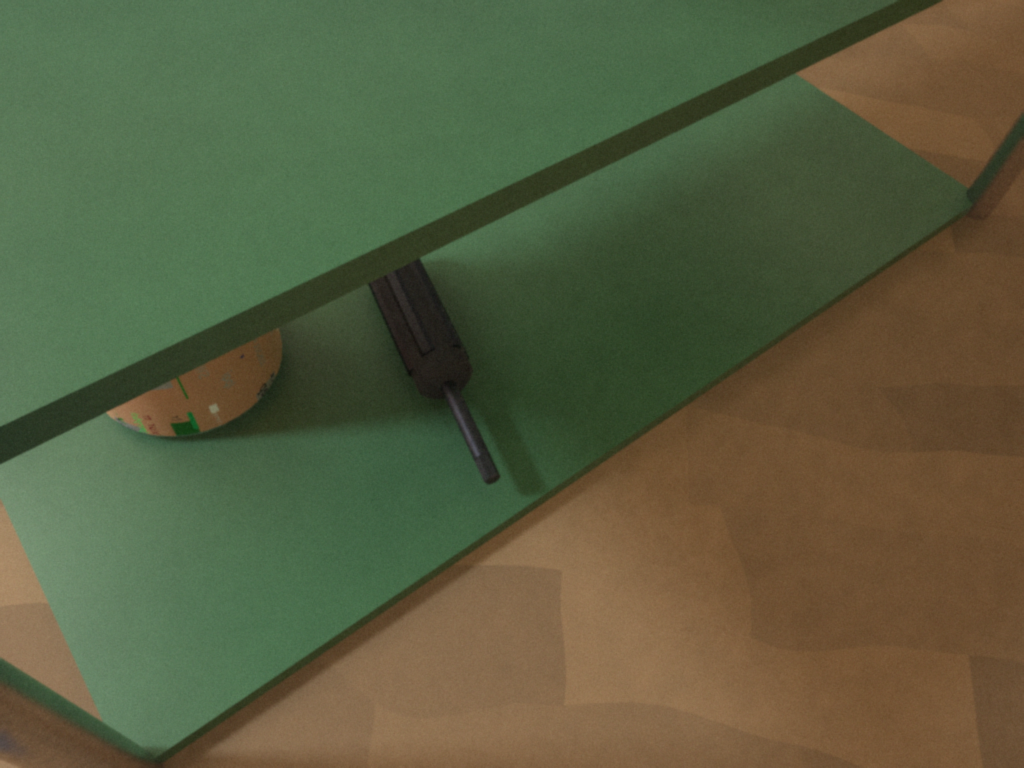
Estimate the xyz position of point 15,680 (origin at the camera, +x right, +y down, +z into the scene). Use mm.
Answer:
(-103, 61, 166)

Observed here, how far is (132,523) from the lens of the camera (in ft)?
0.945

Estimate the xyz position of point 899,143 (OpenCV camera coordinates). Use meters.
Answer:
(0.213, -0.132, 0.441)

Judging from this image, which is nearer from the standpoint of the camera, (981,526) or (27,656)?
(27,656)

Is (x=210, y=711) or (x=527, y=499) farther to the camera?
(x=527, y=499)

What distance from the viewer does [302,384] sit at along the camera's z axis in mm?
327

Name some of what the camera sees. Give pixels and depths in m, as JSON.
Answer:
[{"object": "screwdriver", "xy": [431, 349], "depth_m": 0.309}]

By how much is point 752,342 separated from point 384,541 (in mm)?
181

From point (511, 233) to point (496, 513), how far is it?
147 millimetres

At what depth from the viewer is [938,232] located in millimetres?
410

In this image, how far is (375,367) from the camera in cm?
33.4

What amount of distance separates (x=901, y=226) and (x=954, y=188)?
4.8cm

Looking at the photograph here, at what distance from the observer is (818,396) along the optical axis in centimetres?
34.8

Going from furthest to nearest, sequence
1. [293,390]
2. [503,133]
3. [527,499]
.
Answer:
[293,390]
[527,499]
[503,133]

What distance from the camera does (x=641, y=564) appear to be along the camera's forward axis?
299mm

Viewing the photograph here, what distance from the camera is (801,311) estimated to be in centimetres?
36.5

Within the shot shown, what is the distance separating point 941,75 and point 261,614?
1.624 feet

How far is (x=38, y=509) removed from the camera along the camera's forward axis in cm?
28.9
